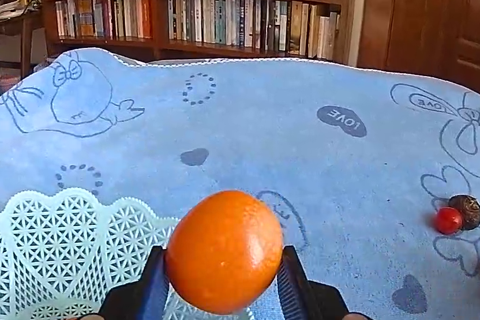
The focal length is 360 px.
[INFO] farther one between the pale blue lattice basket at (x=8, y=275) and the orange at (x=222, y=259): pale blue lattice basket
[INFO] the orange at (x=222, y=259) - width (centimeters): 4
